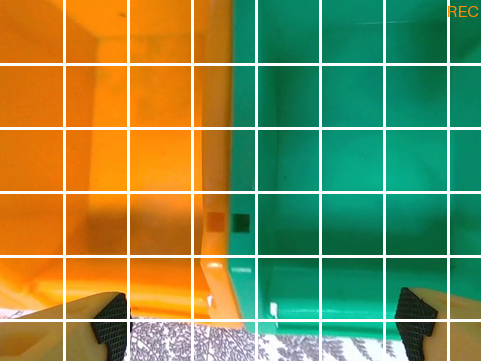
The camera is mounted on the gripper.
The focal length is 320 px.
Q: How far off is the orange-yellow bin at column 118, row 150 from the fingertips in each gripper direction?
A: 3.6 inches to the left; 0.2 inches up; 4.9 inches forward
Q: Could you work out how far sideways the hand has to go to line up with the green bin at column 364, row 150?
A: 2.4 inches to the right
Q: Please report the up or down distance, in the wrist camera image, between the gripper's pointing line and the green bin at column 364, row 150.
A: 0.4 inches up
